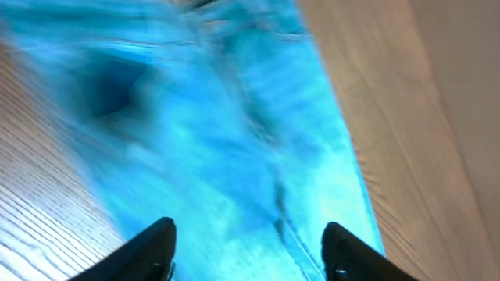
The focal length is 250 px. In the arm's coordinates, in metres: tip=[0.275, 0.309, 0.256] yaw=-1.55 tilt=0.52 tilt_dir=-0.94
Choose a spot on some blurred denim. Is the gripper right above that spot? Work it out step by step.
Blurred denim: at (233, 140)
Going straight down, the gripper lands at: (164, 134)
Gap right in the picture ≈ 0.098 m
Gap up in the picture ≈ -0.014 m
Picture right, in the arm's axes = (cos(yaw), sin(yaw)) = (cos(-1.55), sin(-1.55)) = (0.021, -1.000)
Picture up, in the arm's axes = (-sin(yaw), cos(yaw)) = (1.000, 0.021)
Move = gap right × picture right + gap up × picture up = 0.098 × (0.021, -1.000) + (-0.014) × (1.000, 0.021) = (-0.012, -0.098) m
New position = tip + move = (0.275, 0.309) + (-0.012, -0.098) = (0.263, 0.211) m
Distance to move = √((-0.012)² + (-0.098)²) = 0.099 m
Lined up (within 0.02 m)? 0.099 ≥ 0.02, so no
